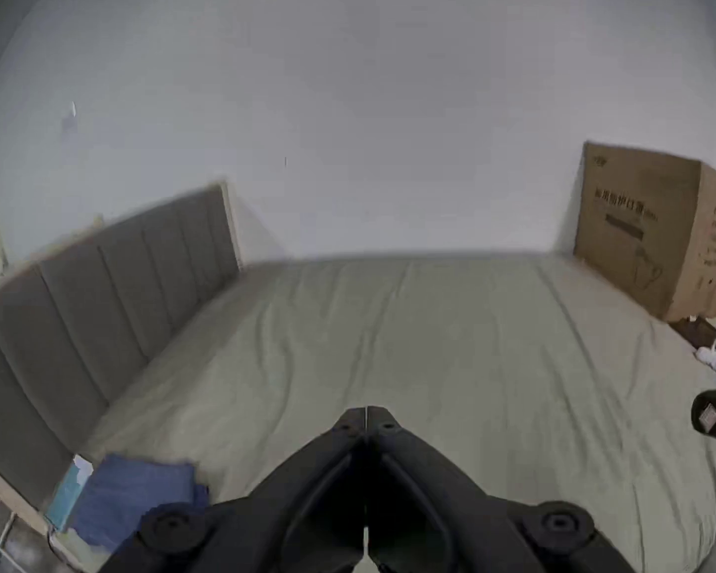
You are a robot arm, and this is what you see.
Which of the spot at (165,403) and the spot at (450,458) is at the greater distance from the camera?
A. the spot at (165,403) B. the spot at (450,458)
A.
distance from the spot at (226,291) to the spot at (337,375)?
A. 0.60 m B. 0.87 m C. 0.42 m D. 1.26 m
A.
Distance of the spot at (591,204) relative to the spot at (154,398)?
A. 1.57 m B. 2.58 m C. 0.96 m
A.
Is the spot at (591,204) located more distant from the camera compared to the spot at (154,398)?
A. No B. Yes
B.
